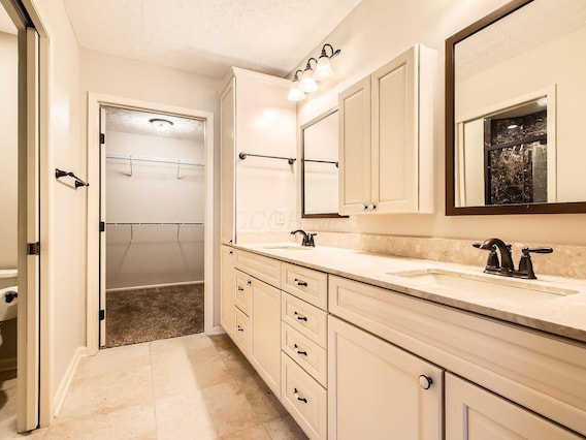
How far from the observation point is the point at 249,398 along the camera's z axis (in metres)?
1.76

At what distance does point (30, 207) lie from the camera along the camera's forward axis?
4.89 feet

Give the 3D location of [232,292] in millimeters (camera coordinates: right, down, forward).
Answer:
(-476, 578, 2363)

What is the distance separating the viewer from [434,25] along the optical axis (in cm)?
140

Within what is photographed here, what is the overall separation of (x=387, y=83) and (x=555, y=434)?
4.73ft

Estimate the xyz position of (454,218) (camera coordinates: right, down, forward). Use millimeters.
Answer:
(727, -7, 1327)

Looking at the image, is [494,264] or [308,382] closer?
[494,264]

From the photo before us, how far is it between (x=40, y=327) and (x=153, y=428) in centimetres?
77

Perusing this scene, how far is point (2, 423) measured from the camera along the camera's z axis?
1.54 m

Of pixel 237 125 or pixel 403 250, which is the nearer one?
pixel 403 250

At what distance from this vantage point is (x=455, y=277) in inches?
43.8

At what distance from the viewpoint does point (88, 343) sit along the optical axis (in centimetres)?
237

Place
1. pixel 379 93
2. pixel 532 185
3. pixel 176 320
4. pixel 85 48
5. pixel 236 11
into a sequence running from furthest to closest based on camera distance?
pixel 176 320
pixel 85 48
pixel 236 11
pixel 379 93
pixel 532 185

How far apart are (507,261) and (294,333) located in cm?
91

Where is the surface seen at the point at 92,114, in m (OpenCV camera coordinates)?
(-1.61, -0.85, 2.41)

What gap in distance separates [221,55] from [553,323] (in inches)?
107

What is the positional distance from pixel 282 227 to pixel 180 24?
1683 millimetres

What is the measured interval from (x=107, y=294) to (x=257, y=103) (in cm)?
347

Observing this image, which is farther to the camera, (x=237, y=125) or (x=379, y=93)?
(x=237, y=125)

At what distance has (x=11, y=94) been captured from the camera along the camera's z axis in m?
2.05

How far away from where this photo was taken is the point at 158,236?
4.65m

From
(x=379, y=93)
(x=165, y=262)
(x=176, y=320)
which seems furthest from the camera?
(x=165, y=262)

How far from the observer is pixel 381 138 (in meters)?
1.54
